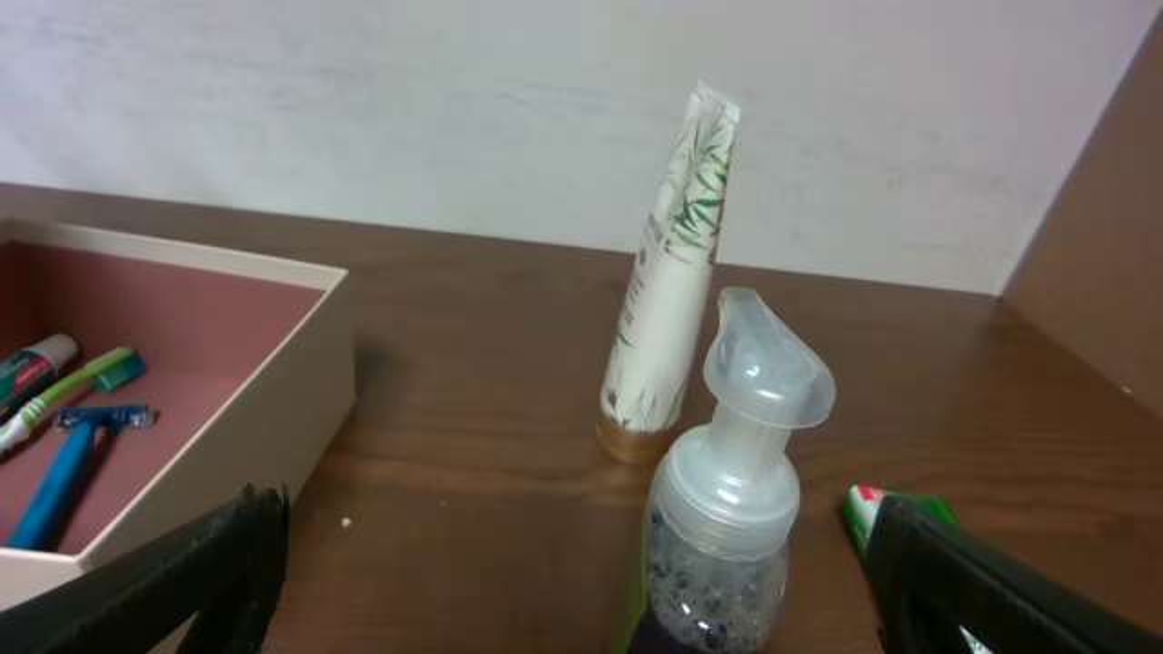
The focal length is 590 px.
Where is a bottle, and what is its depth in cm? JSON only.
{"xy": [724, 489], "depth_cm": 16.6}
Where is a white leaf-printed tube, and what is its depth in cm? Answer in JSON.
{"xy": [664, 306], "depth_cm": 29.8}
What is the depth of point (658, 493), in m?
0.18
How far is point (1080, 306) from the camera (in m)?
0.57
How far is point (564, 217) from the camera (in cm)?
60.6
